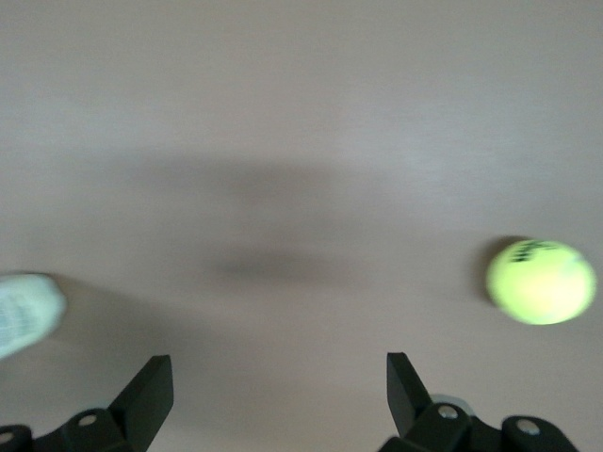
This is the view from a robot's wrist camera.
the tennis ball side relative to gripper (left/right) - right
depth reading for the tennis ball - 270 millimetres
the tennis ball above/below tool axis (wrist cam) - 7 millimetres up
